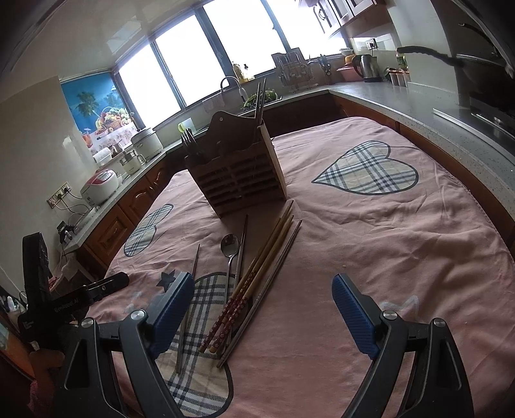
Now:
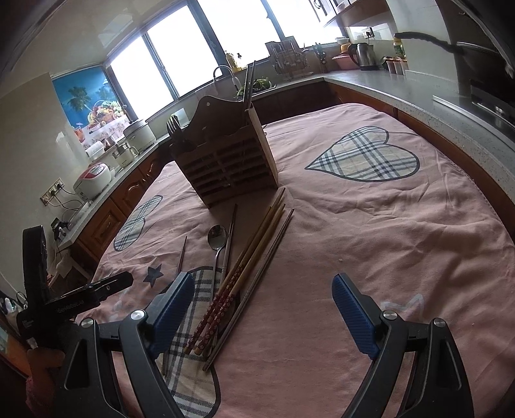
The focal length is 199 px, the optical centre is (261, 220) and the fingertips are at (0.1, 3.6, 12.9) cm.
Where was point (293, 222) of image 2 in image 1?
[301, 232]
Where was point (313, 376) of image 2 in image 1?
[319, 370]
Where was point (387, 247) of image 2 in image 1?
[386, 254]
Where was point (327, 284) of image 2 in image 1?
[332, 287]
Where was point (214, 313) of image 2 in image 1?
[228, 314]
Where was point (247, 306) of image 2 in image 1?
[259, 308]
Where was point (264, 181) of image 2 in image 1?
[273, 194]
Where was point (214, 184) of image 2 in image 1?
[226, 195]
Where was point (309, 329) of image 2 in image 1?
[316, 327]
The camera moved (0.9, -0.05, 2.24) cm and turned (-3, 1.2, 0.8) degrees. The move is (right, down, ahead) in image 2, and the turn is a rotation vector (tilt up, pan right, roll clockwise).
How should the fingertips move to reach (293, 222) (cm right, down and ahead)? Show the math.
Same point in image 1: (301, 232)
Lens distortion: small
Without the rotation = (301, 232) rotated by (3, -1.2, -0.8) degrees = (297, 221)
Shift in x = 297 - 293 = 4 px, too small to triangulate
Depth by eye ≈ 24.9 cm
Right of the camera = (x - centre x) * depth / focal length = (293 - 261) * 24.9 / 199 = 4.0 cm
Down from the camera = (y - centre y) * depth / focal length = (222 - 220) * 24.9 / 199 = 0.3 cm
From the fingertips = (right, down, depth) - fingertips = (4.0, 0.3, 24.9) - (0.1, 3.6, 12.9) = (3.9, -3.3, 12.0) cm
Between the fingers? no
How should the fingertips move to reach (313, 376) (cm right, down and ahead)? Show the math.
Same point in image 1: (319, 370)
Lens distortion: too large to triangulate
Depth by eye ≈ 11.7 cm
Right of the camera ≈ 4.1 cm
Down from the camera ≈ 12.4 cm
From the fingertips = (right, down, depth) - fingertips = (4.1, 12.4, 11.7) - (0.1, 3.6, 12.9) = (4.0, 8.8, -1.2) cm
Between the fingers? no
